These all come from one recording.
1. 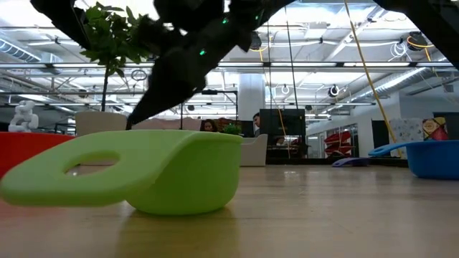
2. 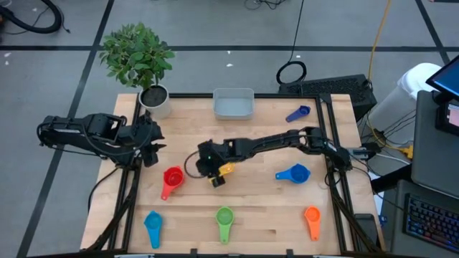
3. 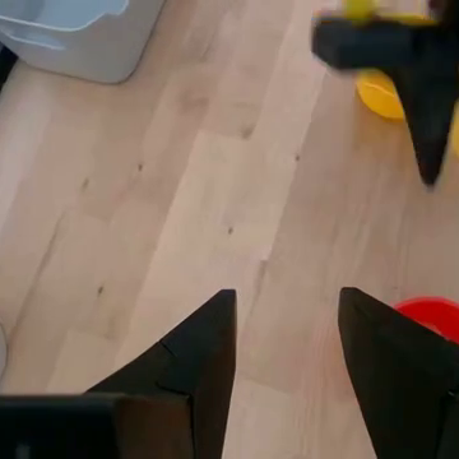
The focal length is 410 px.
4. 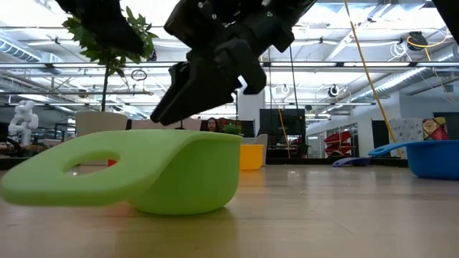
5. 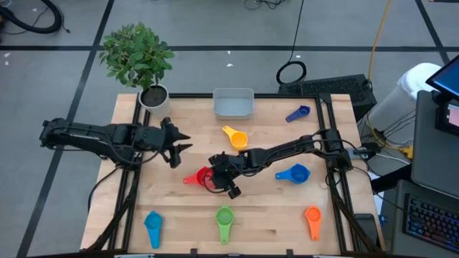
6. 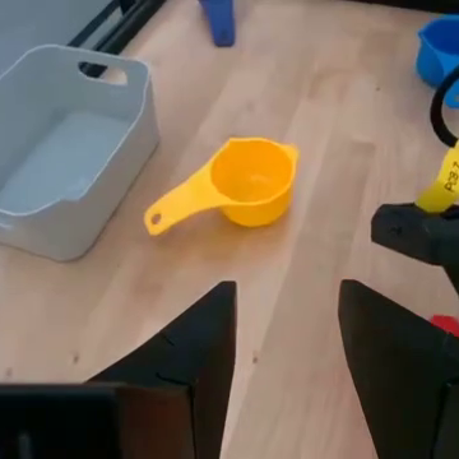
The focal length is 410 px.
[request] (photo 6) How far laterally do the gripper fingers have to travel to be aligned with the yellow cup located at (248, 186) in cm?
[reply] 1.6 cm left
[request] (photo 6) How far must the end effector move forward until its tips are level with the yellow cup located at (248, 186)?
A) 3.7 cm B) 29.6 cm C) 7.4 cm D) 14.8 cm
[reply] B)
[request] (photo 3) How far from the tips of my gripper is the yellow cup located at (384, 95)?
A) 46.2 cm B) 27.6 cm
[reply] B)
